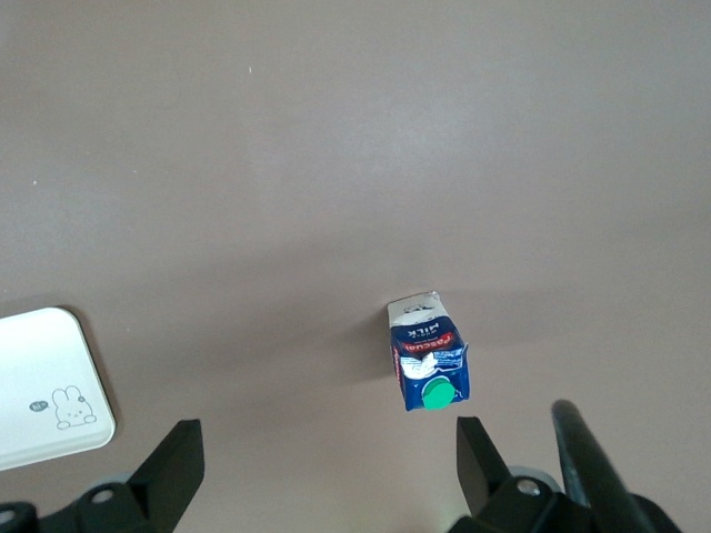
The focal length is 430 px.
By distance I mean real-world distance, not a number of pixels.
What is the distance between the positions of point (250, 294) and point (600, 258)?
1.635 feet

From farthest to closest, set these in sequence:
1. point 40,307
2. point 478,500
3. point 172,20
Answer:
point 40,307, point 172,20, point 478,500

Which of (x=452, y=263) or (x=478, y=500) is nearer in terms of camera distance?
(x=478, y=500)

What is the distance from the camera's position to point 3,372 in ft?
1.98

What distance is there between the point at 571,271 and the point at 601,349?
131 mm

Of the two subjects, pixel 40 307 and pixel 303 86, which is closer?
pixel 303 86

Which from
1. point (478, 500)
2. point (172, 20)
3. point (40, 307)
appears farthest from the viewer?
point (40, 307)

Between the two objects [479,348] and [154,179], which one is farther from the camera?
[479,348]

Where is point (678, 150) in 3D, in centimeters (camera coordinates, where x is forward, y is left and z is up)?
(58.1, -43.7, 16.1)

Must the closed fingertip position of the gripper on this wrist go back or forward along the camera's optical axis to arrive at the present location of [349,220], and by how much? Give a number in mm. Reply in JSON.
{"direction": "forward", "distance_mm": 424}

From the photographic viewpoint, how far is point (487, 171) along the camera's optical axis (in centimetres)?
58.1

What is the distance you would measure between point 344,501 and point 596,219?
1.851 feet

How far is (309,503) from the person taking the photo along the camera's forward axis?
0.67 metres

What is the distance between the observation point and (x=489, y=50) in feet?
1.81

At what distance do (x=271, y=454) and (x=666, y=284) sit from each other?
0.63m

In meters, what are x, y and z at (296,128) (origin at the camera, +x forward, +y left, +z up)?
(0.564, 0.082, 0.184)

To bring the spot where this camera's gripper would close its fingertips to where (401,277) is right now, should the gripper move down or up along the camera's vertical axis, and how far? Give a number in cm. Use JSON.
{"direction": "up", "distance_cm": 4.7}

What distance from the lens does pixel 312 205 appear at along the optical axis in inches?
22.97

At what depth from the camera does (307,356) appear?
0.62 m

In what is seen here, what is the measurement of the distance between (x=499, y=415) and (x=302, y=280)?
36.1cm

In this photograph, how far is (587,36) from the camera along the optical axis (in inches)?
21.69

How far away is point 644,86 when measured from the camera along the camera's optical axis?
565 millimetres

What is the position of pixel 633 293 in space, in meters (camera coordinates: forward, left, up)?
(0.618, -0.399, -0.037)

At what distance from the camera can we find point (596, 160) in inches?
22.89

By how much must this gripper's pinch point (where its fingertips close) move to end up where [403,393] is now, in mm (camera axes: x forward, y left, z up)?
(280, -58, -70)

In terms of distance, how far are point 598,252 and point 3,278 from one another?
2.724 feet

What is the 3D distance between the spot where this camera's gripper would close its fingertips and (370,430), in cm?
51.9
